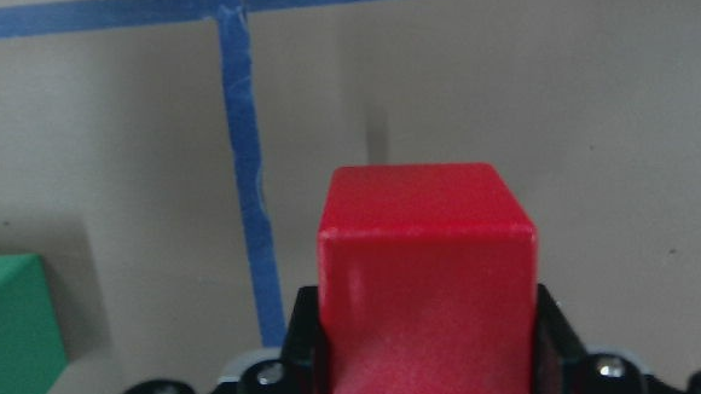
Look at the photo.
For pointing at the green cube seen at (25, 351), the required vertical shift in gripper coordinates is down.
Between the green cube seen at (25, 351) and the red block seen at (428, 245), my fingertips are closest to the red block.
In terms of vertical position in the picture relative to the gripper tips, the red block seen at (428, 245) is further up.
